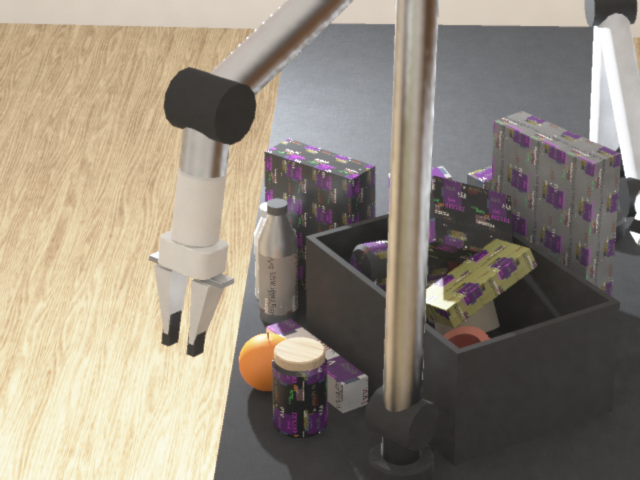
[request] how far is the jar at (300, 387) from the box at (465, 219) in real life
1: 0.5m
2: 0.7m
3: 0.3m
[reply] 3
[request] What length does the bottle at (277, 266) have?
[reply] 0.2m.
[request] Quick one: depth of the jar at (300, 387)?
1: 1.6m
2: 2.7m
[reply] 2
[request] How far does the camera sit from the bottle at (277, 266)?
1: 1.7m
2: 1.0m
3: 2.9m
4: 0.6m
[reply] 3
